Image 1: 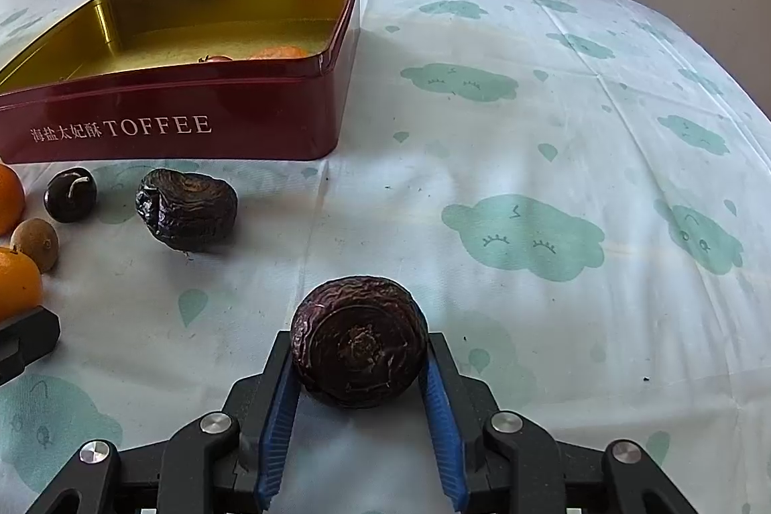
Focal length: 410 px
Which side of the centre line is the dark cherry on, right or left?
left
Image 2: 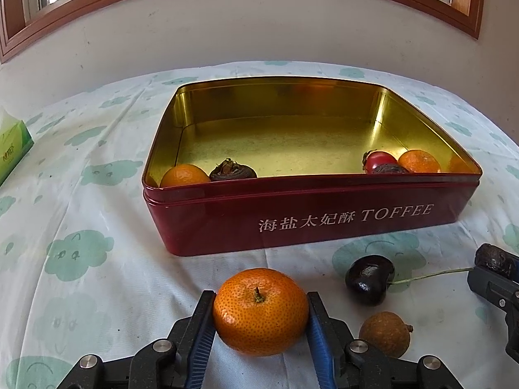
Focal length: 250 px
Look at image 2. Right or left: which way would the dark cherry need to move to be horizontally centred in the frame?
left
